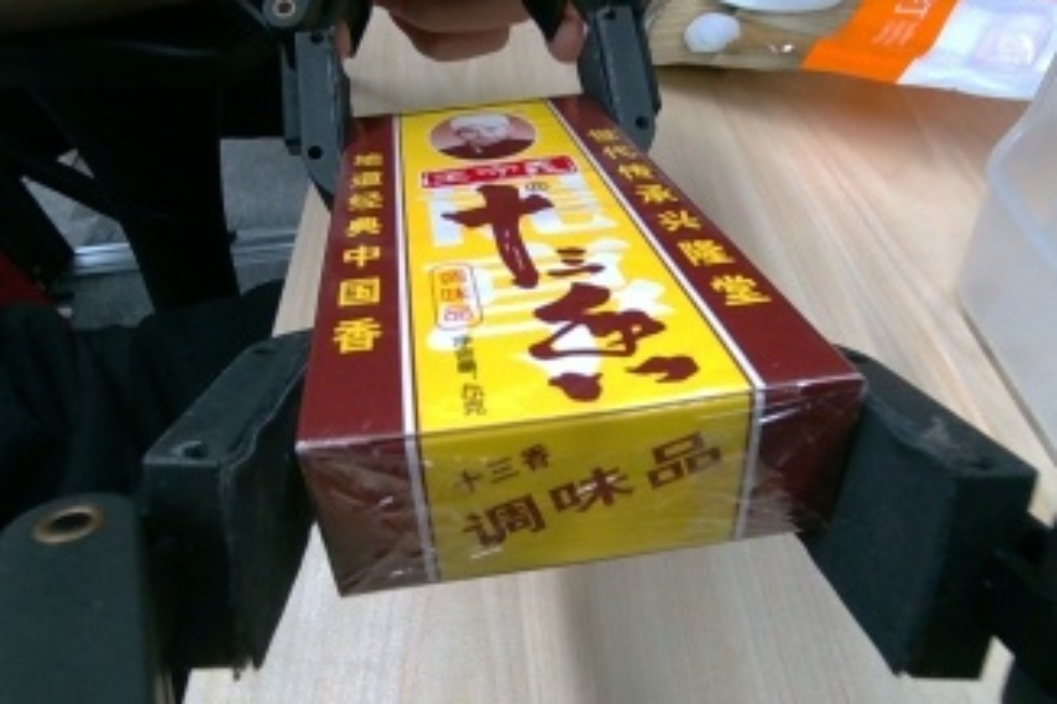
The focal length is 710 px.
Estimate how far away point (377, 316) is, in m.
0.08
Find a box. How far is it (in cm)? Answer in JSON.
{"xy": [581, 400], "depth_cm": 6.9}
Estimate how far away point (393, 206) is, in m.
0.10
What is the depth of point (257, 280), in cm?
128.1
